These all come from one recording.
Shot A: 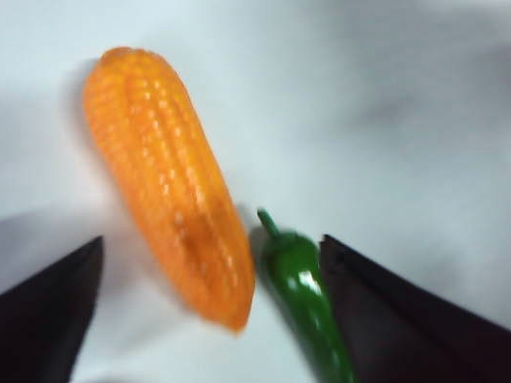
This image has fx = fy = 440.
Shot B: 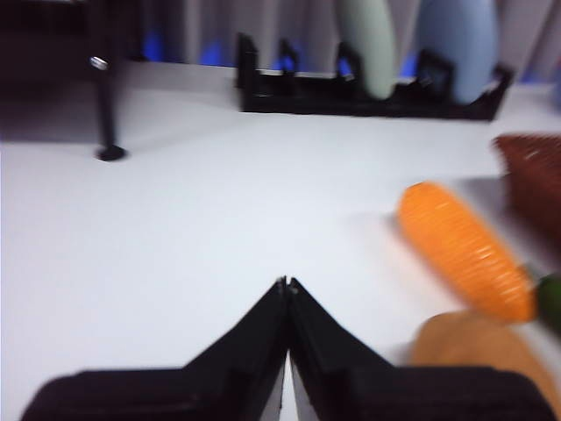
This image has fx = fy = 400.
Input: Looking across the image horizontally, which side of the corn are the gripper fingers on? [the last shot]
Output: left
